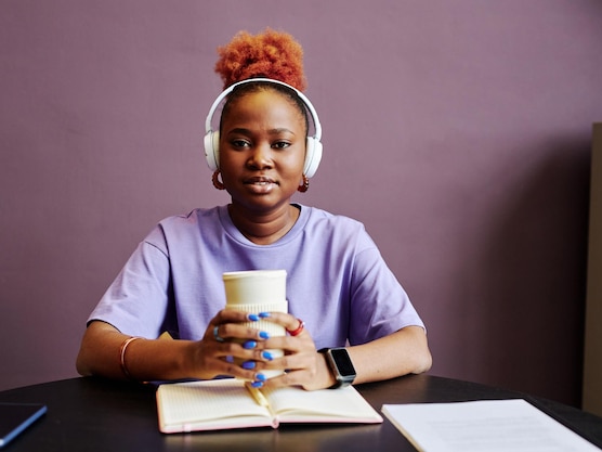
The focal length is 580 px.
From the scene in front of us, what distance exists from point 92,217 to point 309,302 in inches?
39.0

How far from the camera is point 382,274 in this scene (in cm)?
136

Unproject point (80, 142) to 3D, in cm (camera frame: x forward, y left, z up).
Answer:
(198, 75, 28)

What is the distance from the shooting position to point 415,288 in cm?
213

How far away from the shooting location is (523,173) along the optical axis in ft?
7.08

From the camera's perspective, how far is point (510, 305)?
217 cm

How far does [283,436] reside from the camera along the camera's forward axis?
0.79m

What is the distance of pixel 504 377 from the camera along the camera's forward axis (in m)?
2.18

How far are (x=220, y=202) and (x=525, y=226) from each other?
3.68 feet

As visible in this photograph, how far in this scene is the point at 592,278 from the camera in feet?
6.84

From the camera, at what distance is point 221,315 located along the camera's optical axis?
34.6 inches

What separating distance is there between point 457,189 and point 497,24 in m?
0.61

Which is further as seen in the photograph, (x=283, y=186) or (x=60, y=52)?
(x=60, y=52)

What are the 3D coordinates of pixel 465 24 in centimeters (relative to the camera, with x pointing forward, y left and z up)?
(211, -59, 72)

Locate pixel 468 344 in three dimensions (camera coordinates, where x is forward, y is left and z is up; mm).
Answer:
(2150, -611, -431)

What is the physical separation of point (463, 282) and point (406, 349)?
3.48ft

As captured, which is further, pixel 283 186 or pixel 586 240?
pixel 586 240

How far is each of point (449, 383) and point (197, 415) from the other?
49cm

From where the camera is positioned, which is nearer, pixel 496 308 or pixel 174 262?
pixel 174 262

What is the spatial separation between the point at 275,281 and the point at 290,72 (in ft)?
2.30

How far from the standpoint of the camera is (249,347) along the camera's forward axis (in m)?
0.87
